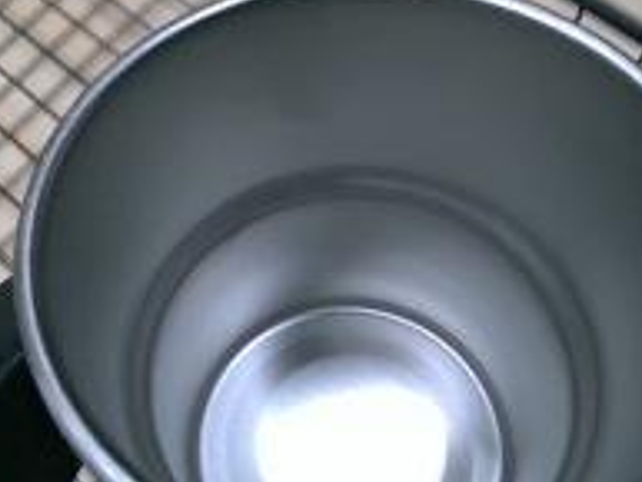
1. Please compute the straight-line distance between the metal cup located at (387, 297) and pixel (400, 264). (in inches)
about 0.3 inches
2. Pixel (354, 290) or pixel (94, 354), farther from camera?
pixel (354, 290)
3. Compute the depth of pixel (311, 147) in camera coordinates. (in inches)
about 3.8 inches
